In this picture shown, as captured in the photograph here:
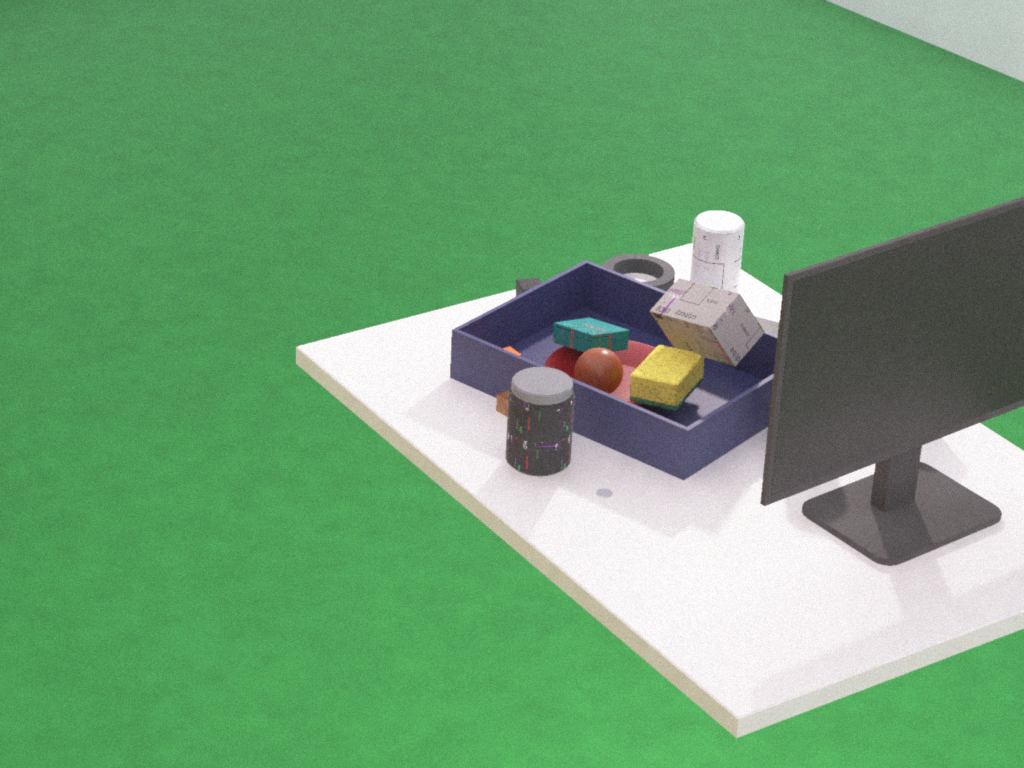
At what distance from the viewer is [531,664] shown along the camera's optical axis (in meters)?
4.469

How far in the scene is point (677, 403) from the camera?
355.0 cm

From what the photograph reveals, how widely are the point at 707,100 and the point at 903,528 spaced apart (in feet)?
11.222

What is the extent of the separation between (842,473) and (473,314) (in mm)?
754

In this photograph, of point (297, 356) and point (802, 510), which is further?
point (297, 356)

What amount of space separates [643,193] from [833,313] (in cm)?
303.4

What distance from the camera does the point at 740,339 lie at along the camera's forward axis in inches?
139.97

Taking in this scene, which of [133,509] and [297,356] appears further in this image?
[133,509]

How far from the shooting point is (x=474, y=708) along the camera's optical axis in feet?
14.280

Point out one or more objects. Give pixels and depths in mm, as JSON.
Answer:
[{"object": "sponge", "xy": [666, 377], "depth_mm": 3551}]

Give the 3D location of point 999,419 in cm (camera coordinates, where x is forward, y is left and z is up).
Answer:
(528.1, -97.1, -7.1)

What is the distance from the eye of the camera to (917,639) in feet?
10.337

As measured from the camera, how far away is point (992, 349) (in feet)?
11.032

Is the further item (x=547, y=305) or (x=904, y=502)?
(x=547, y=305)

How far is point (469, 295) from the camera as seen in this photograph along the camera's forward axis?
5.654m

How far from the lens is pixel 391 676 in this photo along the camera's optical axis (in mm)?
4421

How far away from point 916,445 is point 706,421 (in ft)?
0.907

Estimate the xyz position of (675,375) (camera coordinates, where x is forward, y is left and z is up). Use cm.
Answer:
(355.7, -21.9, 1.1)
